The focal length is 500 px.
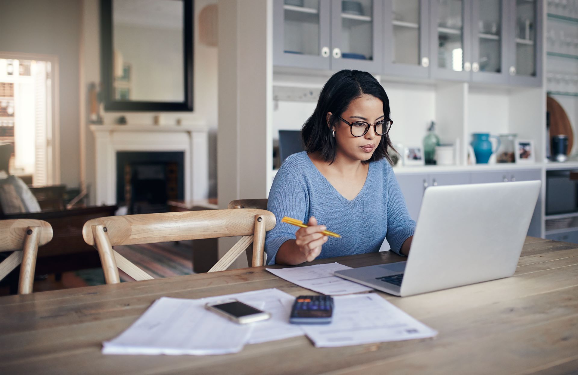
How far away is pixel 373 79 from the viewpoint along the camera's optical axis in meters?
1.61

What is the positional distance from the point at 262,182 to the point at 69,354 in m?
2.09

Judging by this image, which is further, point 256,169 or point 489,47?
point 489,47

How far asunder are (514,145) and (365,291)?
11.3 feet

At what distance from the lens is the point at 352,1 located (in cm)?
307

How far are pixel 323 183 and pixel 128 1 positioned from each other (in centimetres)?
554

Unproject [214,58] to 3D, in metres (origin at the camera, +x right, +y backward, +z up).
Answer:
(-1.01, -6.76, 1.73)

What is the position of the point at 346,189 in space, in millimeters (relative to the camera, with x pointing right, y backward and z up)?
(182, -1592, -6)

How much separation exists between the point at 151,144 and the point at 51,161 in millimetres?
1467

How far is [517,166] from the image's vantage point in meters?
3.74

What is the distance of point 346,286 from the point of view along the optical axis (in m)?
0.99

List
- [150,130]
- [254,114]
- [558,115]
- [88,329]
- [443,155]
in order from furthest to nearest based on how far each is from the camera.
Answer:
[150,130] → [558,115] → [443,155] → [254,114] → [88,329]

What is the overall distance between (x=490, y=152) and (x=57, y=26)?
5.76 metres

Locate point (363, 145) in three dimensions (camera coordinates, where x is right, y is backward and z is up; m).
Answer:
(0.23, -1.54, 0.13)

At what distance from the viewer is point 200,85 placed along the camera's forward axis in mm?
6746

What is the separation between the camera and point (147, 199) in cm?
660

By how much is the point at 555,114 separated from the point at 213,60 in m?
4.25

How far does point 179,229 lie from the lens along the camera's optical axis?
121cm

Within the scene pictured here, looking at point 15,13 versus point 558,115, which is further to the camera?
point 15,13

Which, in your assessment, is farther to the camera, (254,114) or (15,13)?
(15,13)

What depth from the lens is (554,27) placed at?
14.8 ft

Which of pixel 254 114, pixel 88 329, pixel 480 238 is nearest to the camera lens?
pixel 88 329

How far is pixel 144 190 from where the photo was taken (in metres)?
6.58
